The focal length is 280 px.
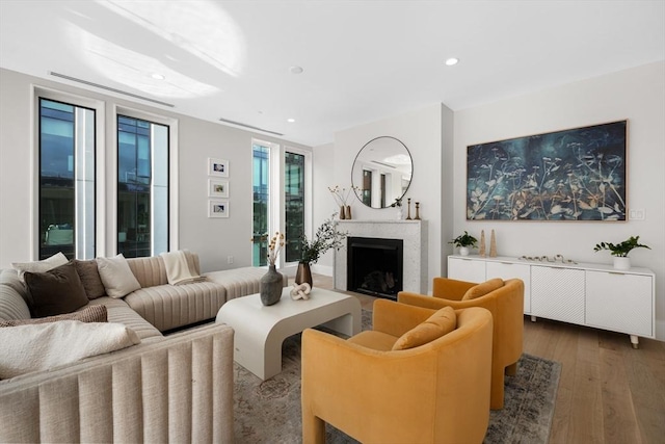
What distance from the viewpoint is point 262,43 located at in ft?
7.98

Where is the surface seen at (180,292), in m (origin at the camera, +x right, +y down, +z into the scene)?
(-1.60, 0.74, 2.95)

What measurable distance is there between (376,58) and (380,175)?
1.93 metres

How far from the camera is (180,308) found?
2891mm

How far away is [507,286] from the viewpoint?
1814 millimetres

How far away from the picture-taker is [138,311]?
8.62 feet

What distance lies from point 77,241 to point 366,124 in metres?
4.22

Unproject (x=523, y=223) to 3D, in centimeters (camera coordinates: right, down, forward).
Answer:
(235, 1, 347)

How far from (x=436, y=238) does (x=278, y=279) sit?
230 cm

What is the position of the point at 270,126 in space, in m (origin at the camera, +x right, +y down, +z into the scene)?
(-1.03, -1.60, 4.70)

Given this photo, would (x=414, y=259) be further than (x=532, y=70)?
Yes

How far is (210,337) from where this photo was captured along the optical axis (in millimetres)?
1229

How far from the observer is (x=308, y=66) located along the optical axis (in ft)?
9.23

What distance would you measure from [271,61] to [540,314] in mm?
3838

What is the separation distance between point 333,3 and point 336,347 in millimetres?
2225

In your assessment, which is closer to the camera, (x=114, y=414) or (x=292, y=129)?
(x=114, y=414)

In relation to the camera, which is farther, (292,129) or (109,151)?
(292,129)

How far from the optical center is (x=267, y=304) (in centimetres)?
246

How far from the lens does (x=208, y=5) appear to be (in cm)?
200

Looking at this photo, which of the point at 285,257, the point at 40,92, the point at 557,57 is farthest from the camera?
the point at 285,257

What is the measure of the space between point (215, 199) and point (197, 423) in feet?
12.3

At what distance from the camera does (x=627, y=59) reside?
2.71 metres

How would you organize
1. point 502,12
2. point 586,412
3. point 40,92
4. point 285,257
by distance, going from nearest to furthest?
1. point 586,412
2. point 502,12
3. point 40,92
4. point 285,257
